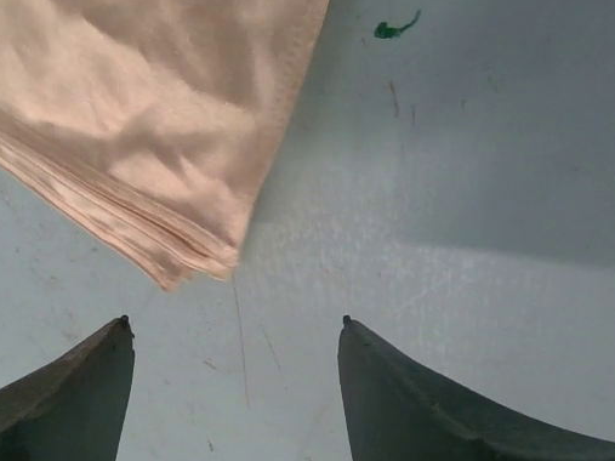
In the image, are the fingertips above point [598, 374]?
Yes.
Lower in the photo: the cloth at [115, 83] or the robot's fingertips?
The robot's fingertips are lower in the photo.
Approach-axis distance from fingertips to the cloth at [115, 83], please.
0.09 m.
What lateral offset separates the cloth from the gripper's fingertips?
It comes to 0.04 m left.
